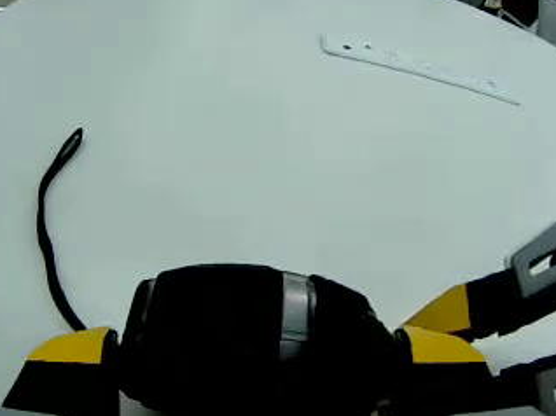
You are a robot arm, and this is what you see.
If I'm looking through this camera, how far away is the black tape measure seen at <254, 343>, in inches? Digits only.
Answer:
3.5
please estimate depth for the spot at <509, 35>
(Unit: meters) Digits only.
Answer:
0.744
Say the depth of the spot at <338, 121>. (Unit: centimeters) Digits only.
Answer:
29.9
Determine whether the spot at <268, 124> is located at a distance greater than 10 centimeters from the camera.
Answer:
Yep.
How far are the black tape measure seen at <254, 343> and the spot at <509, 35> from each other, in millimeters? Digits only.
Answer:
1006
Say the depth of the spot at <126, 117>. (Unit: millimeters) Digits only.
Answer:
253
